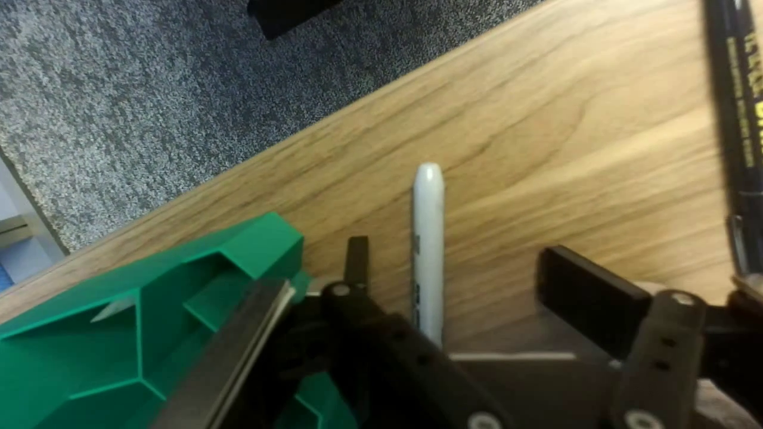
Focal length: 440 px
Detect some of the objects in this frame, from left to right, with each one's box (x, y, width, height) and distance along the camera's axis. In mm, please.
1. white marker: [412, 163, 33, 185]; 159 mm
2. black marker: [703, 0, 60, 278]; 136 mm

